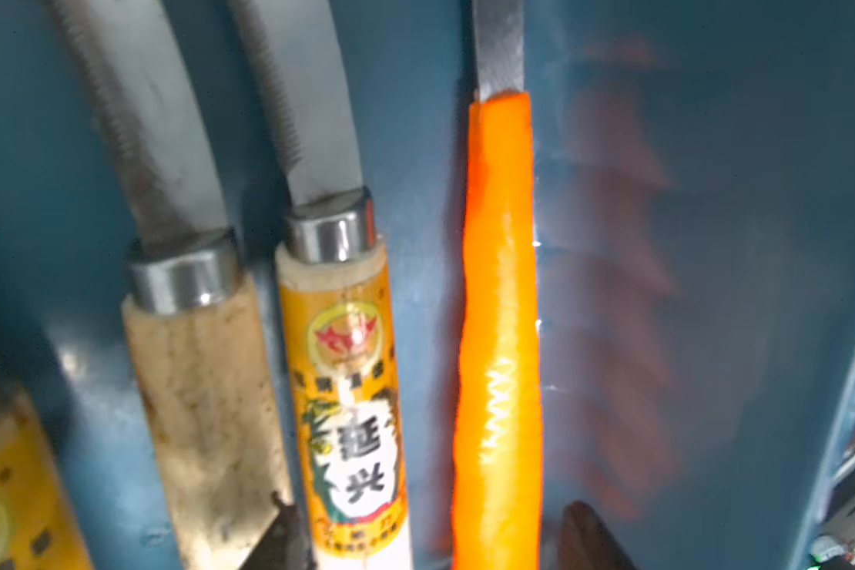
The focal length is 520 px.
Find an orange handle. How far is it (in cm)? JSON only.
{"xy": [499, 411], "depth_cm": 13.4}
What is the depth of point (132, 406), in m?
0.102
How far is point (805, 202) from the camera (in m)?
0.082
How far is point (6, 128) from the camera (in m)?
0.079
